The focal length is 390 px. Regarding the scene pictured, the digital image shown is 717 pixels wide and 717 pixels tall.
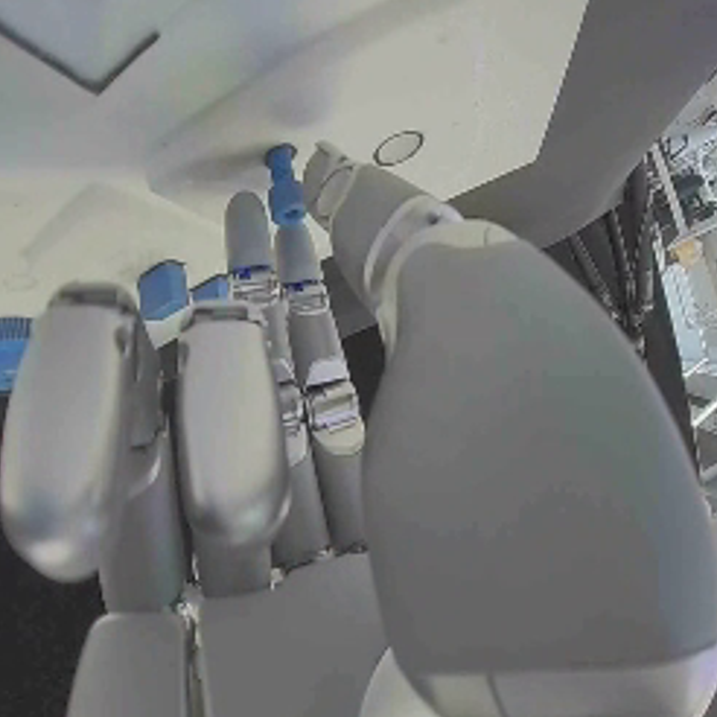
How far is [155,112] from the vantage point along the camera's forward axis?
95mm

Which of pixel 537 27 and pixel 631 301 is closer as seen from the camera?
pixel 537 27

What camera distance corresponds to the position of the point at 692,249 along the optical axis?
90.51 inches

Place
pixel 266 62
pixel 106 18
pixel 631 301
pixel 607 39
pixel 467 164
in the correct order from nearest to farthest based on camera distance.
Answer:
pixel 106 18
pixel 266 62
pixel 607 39
pixel 467 164
pixel 631 301

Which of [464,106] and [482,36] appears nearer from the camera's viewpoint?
[482,36]

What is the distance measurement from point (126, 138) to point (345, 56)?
0.067 meters

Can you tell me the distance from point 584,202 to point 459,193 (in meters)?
0.261

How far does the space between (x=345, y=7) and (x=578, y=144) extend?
0.219m

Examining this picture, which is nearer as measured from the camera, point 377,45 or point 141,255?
point 377,45

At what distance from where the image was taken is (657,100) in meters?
0.193

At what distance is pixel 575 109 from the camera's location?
0.179 m

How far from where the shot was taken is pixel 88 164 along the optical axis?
0.101 meters

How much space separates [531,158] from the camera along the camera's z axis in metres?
0.226

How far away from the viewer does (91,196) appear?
0.114 m

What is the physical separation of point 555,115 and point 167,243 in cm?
20.0

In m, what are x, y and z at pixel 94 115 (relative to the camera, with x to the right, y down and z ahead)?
(-0.073, -0.050, 0.087)

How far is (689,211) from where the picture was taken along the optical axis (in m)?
2.319

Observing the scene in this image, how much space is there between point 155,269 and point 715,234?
11.903 ft

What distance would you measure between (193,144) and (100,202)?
4.0 centimetres

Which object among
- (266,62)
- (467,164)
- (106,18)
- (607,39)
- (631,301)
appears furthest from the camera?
(631,301)

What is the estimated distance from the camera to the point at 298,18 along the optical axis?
0.084 metres

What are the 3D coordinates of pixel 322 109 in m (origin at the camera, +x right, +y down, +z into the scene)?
(-0.013, -0.064, 0.118)

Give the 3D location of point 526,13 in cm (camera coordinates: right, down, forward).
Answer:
(5.4, -9.2, 10.3)
